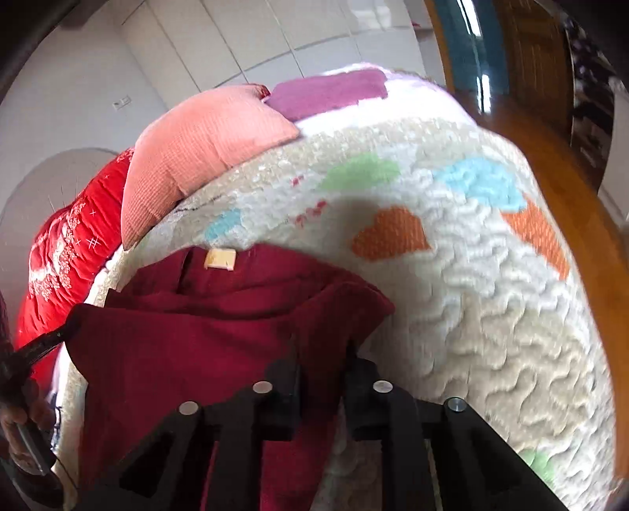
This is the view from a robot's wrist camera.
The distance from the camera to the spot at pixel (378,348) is 14.0 centimetres.
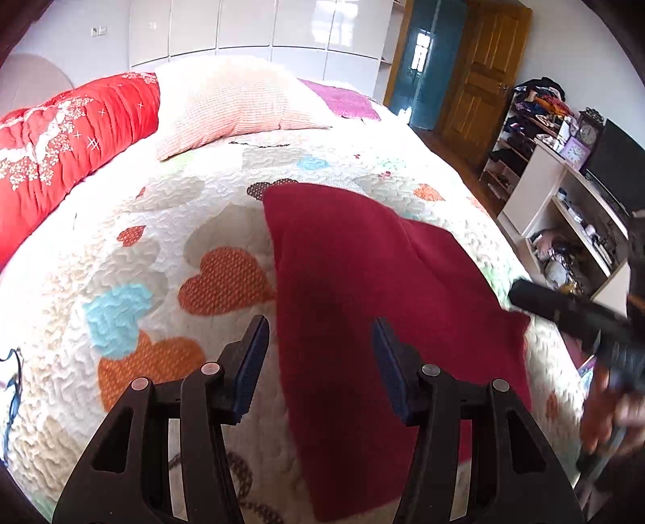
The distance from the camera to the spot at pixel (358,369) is 14.5 centimetres.
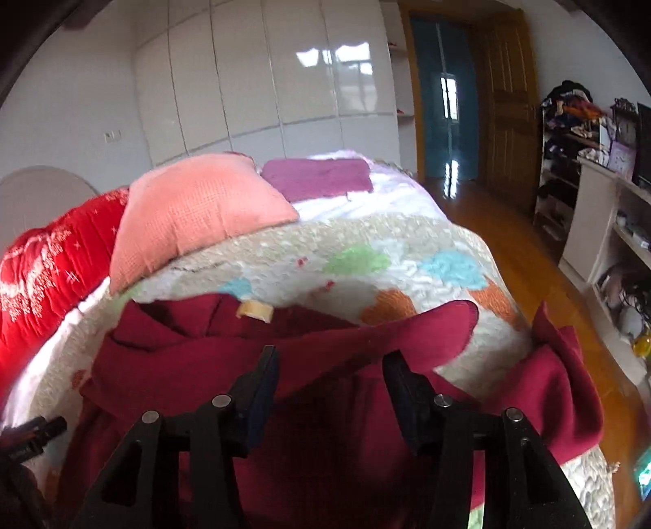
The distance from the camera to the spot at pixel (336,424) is 16.5 centimetres.
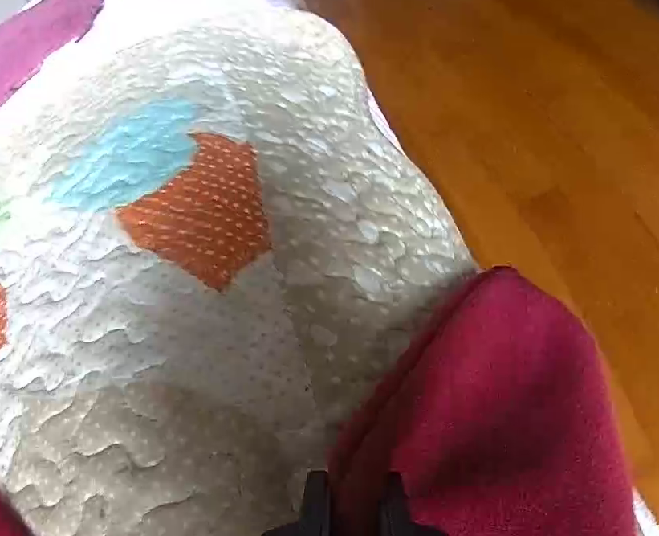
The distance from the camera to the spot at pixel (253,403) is 15.1 centimetres.
